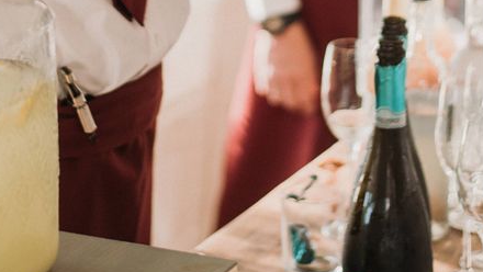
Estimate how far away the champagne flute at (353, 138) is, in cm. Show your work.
Opposite edges: (342, 39), (341, 240)
Actual size ≈ 28.0 cm
Size in pixels = √((342 - 341)² + (240 - 39)²) = 201 px
Focal length ≈ 1180 px
Depth = focal length × actual size / size in pixels = 1180 × 28.0 / 201 = 164.4 cm
